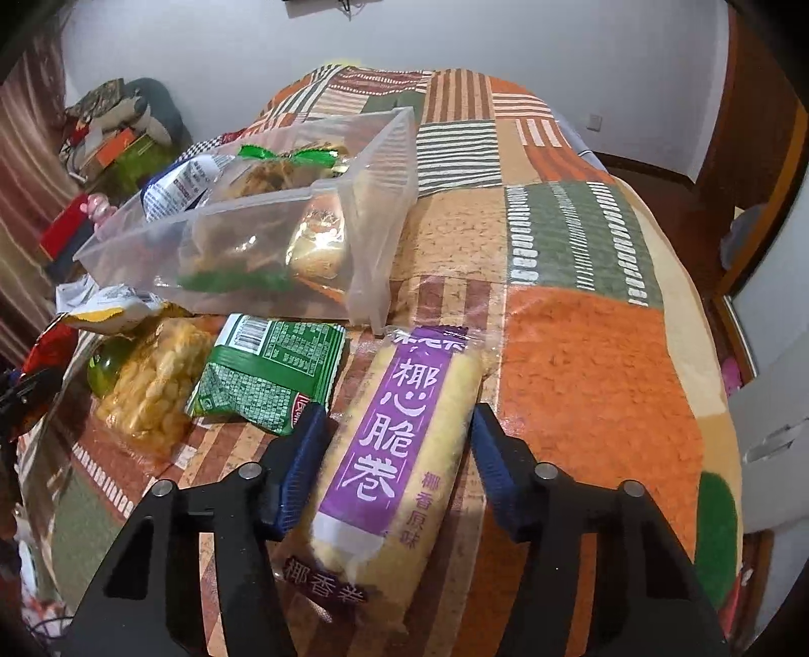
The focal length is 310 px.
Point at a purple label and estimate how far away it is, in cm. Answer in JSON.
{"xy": [363, 496], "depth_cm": 8.0}
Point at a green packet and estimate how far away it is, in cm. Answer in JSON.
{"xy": [265, 368], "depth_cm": 11.9}
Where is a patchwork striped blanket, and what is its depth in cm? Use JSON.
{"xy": [524, 242], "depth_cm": 15.7}
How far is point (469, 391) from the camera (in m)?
0.108
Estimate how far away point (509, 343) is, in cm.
13.8
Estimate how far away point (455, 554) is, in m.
0.083
